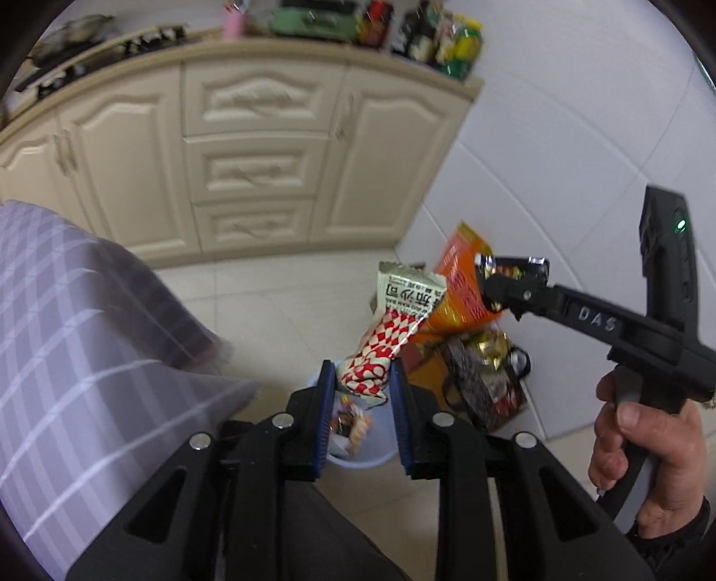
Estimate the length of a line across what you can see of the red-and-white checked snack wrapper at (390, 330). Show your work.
Physical size ≈ 6.3 cm
Endpoints: (363, 398), (415, 269)
Size in pixels = √((415 − 363)² + (398 − 269)²) = 139 px
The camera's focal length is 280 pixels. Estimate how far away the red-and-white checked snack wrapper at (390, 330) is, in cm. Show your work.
Depth = focal length × physical size ÷ size in pixels = 280 × 6.3 ÷ 139 = 12.7 cm
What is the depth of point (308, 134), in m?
0.648
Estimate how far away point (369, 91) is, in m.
0.578
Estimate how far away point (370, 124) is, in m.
0.668
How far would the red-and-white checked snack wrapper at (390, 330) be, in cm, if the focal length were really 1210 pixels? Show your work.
Depth = focal length × physical size ÷ size in pixels = 1210 × 6.3 ÷ 139 = 54.8 cm
